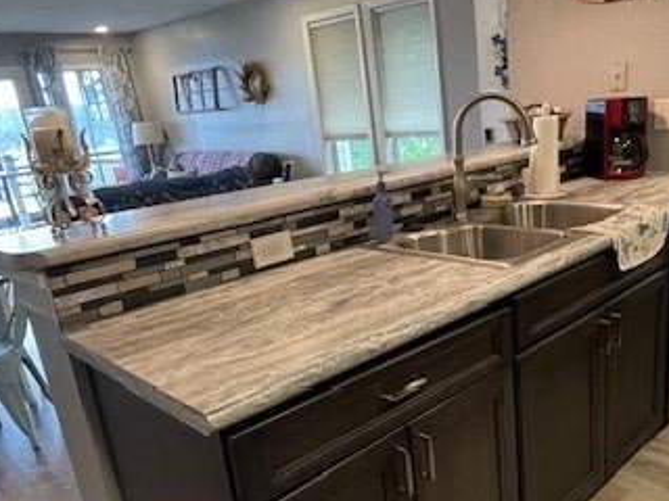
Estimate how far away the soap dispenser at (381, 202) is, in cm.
195.0
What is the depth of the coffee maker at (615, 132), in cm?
261.5
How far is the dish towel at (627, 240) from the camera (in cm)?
191.1
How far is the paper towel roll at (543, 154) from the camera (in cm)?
234.6
